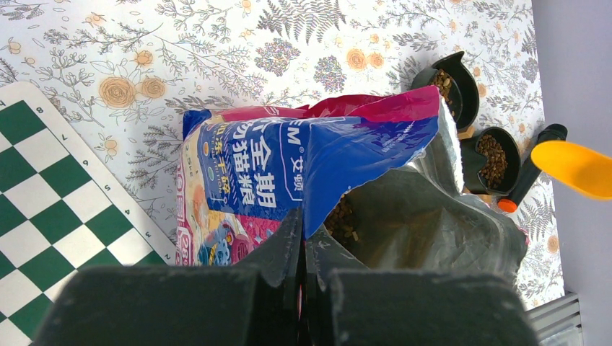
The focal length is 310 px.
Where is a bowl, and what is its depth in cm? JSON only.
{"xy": [473, 158], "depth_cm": 55.0}
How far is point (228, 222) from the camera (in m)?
0.226
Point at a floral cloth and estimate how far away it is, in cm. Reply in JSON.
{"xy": [130, 61], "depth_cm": 38.9}
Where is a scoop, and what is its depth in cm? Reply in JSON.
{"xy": [572, 162], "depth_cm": 44.9}
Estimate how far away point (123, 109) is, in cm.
38.3
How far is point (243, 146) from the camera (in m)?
0.203
